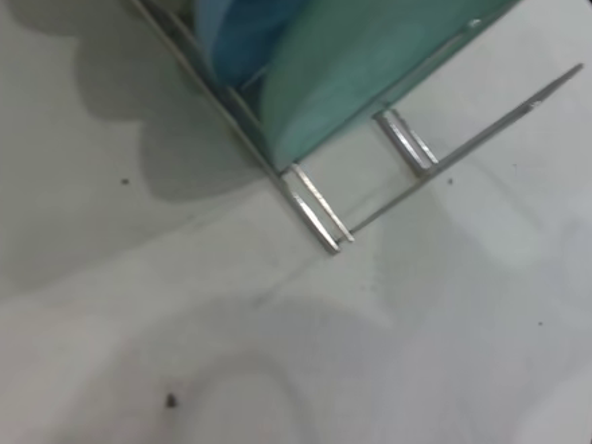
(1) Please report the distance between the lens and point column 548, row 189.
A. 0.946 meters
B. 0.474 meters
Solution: B
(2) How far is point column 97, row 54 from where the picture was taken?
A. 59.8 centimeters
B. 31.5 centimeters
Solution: B
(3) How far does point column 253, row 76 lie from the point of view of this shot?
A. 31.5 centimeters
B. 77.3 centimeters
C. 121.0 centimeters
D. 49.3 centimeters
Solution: A
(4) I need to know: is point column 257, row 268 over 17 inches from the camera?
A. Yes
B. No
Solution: B
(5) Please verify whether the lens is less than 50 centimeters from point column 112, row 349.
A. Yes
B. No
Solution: A
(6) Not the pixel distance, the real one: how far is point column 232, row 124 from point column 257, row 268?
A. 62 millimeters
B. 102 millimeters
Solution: A
